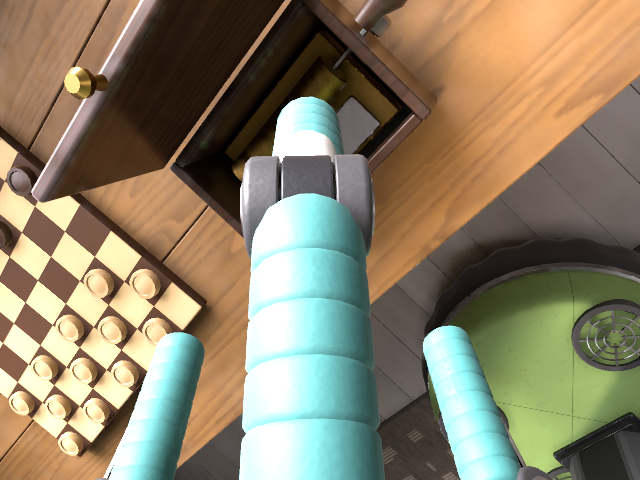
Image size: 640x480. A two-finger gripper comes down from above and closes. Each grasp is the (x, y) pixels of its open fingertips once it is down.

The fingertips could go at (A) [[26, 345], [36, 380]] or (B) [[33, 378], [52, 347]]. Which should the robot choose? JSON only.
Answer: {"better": "B", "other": "slips"}

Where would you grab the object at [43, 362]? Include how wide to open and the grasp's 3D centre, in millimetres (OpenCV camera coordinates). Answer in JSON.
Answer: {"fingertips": [[30, 348], [62, 383]], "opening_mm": 52, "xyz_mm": [-306, 141, 569]}

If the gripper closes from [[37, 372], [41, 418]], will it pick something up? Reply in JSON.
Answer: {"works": false, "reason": "misses"}

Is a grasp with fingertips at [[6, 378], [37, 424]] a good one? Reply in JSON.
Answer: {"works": true}

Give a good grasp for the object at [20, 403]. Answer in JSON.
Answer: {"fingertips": [[8, 385], [38, 417]]}

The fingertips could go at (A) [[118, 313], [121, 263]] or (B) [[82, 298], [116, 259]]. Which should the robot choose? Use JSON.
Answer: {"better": "B", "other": "slips"}

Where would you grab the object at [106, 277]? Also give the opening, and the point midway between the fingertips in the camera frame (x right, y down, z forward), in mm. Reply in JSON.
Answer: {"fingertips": [[85, 260], [117, 302]], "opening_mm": 51, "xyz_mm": [-216, 41, 503]}

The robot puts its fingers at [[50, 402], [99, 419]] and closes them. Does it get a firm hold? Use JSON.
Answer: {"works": false, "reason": "finger_hits_object"}

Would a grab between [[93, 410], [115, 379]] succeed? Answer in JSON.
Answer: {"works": false, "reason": "finger_hits_object"}

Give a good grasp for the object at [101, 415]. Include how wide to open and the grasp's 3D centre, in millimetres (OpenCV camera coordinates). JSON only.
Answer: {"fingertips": [[80, 393], [115, 424]], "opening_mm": 52, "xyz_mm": [-250, 190, 572]}

